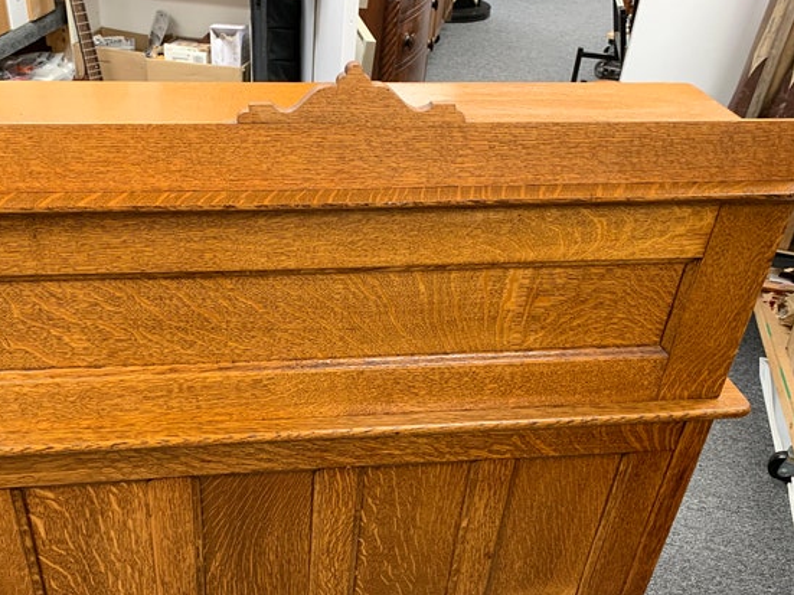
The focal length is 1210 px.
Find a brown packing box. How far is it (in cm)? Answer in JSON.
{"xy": [156, 65], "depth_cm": 308.8}
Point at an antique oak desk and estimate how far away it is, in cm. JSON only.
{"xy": [304, 372], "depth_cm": 133.6}
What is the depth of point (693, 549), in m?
2.309
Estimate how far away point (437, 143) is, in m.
1.174
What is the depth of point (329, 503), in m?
1.485
